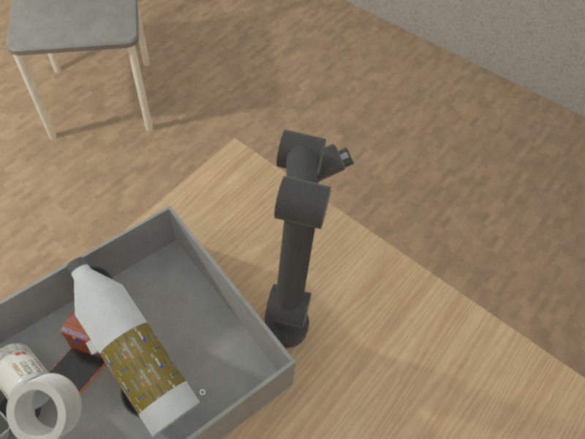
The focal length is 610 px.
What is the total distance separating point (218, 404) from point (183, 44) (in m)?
2.036

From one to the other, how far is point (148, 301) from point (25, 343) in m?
0.235

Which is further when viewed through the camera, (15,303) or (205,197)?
(205,197)

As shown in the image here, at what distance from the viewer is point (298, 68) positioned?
8.874 ft

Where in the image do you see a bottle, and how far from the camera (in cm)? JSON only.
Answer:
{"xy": [130, 348], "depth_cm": 94.7}

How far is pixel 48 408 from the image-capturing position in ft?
3.540

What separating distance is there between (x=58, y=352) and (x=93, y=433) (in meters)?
0.173

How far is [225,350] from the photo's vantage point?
1153mm

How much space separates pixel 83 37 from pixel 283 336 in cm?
144.1

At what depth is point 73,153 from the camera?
2.384 m

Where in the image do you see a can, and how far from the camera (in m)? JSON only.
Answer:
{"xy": [20, 371], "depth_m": 1.011}

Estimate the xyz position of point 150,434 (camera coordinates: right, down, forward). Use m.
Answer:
(-0.249, 0.377, 1.062)

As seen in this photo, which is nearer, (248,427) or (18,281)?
(248,427)

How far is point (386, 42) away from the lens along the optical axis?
2.825 meters

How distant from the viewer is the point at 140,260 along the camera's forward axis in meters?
1.250

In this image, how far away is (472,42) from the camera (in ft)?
8.873

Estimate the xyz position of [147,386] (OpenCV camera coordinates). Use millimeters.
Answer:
(-223, 257, 933)

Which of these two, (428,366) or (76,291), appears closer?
(76,291)

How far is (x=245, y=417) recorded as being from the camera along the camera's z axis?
3.508 ft
